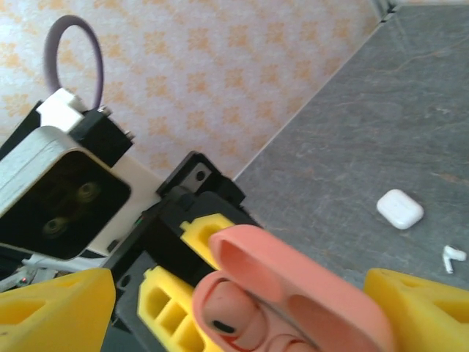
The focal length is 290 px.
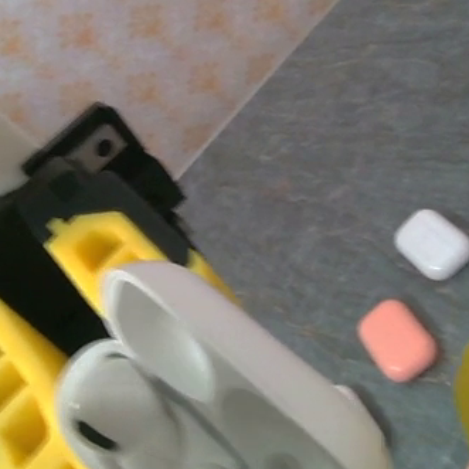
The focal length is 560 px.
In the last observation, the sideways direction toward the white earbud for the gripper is left.
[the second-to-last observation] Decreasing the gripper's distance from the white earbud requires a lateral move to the right.
